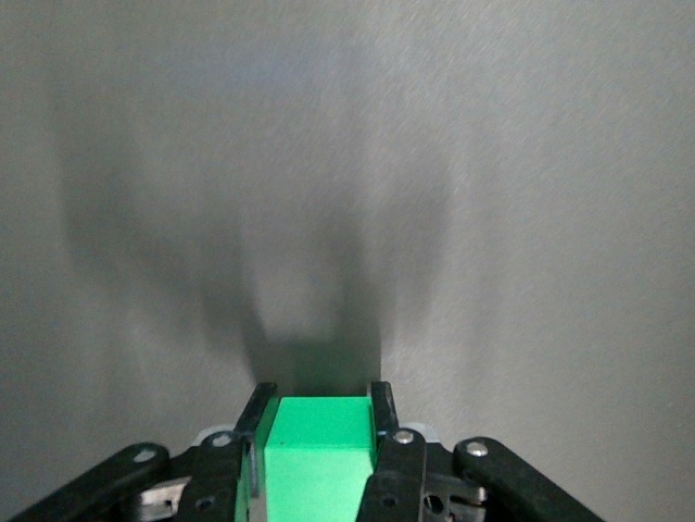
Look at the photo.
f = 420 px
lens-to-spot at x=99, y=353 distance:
165 mm
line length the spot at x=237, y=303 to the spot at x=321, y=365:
41 mm
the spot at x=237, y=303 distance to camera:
162 mm
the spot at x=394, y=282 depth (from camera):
162 mm
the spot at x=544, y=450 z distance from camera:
178 mm
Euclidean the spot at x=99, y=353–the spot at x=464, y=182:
156 mm
